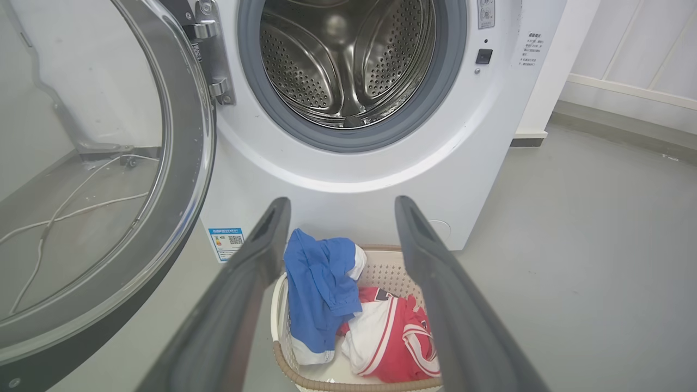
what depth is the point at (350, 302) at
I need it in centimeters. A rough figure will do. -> 47 cm
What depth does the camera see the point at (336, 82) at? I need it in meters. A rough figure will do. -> 0.80 m
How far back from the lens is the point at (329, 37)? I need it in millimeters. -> 724 mm
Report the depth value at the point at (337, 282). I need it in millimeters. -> 488 mm
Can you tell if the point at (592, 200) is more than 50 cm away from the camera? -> Yes
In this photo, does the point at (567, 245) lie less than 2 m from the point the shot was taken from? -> Yes
